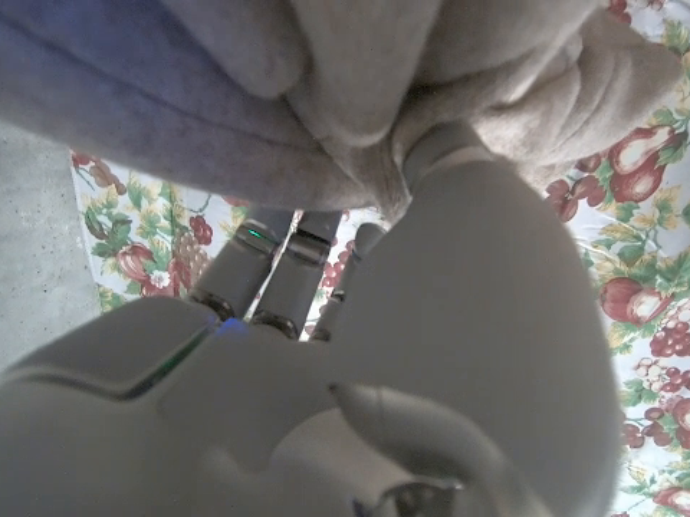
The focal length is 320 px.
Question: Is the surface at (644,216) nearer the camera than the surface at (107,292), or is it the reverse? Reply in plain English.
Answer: I'd say the surface at (644,216).

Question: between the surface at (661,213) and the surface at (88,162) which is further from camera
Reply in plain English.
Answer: Looks like the surface at (88,162).

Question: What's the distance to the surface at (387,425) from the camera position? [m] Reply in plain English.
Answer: 0.050 metres.

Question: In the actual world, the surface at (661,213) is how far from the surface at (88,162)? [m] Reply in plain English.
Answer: Around 0.793 metres, point to point.

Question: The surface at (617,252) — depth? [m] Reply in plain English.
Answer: That's 0.405 metres.

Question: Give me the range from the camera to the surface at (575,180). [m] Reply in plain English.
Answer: I'd estimate 0.398 metres.

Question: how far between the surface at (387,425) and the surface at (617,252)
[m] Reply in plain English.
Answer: The distance is about 0.513 metres.

